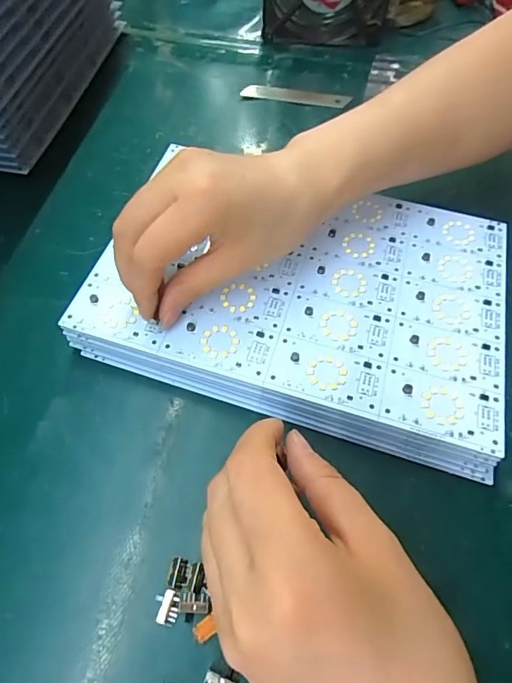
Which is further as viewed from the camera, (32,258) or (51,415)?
(32,258)

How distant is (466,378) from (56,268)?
263 mm

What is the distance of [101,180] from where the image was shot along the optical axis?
338 millimetres

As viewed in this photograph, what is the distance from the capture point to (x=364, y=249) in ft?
0.934

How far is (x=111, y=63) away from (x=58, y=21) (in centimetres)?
9.4

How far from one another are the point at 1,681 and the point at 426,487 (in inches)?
8.52

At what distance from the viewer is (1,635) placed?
0.639ft

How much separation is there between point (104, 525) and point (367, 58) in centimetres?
47.8

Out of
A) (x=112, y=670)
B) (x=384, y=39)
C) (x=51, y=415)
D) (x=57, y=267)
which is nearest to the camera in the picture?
(x=112, y=670)

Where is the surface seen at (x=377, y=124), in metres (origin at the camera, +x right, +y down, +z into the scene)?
(0.069, -0.123, 0.254)

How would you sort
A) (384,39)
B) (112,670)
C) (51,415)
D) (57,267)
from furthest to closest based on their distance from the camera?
(384,39) → (57,267) → (51,415) → (112,670)

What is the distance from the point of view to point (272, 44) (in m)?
0.456

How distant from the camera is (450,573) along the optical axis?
22.0 centimetres

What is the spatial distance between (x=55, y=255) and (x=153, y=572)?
0.213m

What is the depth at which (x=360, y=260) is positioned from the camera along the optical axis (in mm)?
280

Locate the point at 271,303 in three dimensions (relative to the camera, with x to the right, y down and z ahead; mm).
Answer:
(9, -22, 260)

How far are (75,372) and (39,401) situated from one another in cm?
2.5

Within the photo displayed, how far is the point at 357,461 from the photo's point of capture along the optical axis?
244 mm

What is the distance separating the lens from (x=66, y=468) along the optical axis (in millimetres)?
232

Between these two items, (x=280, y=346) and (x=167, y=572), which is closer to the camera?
(x=167, y=572)

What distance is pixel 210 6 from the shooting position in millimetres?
488

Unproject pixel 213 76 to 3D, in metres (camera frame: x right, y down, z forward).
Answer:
(-0.041, -0.254, 0.423)

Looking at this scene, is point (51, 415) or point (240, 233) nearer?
point (240, 233)
